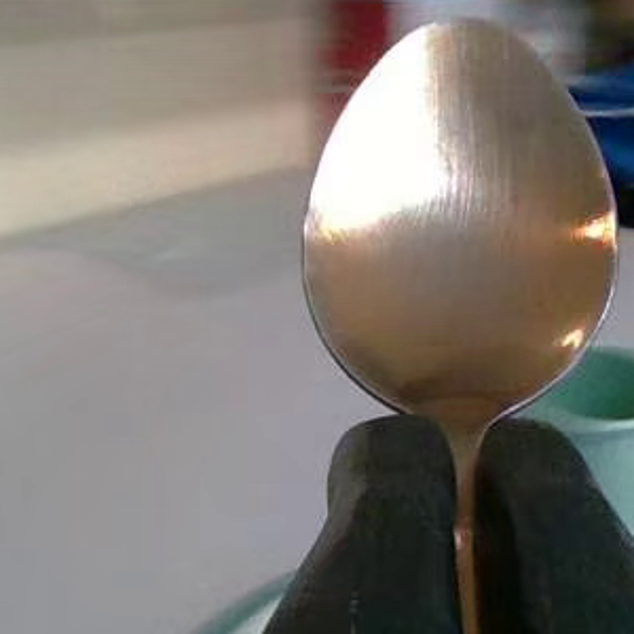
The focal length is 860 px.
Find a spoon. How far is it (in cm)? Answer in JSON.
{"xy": [463, 220], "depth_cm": 11.9}
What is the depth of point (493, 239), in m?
0.12
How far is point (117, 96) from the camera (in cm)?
88.8
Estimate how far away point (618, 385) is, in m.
0.38
